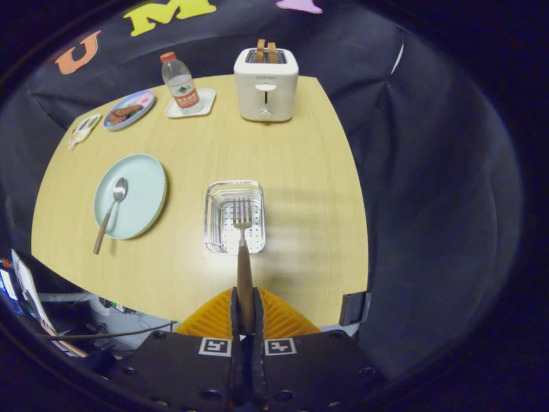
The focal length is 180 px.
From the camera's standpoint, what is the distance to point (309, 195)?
0.345 m

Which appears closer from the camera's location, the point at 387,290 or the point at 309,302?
the point at 309,302

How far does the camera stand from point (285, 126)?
1.304 ft

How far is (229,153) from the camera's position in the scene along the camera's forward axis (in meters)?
0.364

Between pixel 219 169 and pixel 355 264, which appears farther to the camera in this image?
pixel 219 169

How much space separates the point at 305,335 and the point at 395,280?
68.1 cm

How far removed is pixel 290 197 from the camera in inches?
13.42

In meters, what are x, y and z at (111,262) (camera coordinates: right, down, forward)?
(-0.342, 0.139, 0.257)

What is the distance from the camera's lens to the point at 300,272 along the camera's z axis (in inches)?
11.66

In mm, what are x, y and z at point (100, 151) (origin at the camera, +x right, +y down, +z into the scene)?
(-510, -200, 339)

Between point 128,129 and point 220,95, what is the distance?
303 millimetres

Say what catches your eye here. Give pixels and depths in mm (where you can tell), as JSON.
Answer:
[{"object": "spoon", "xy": [110, 213], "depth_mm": 272}, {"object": "pale green plate", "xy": [143, 189], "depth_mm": 315}, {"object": "white toaster", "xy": [266, 86], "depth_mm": 271}, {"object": "wooden table", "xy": [311, 189], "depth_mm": 350}, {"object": "small white dish", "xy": [82, 129]}, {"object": "wire cutlery holder", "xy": [214, 215]}]

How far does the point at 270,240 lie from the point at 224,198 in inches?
4.42

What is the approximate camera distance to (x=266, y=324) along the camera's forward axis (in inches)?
3.18

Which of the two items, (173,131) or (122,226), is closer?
(122,226)

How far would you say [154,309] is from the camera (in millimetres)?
241

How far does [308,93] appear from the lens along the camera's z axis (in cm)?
45.5

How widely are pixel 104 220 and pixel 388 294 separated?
87.8 centimetres
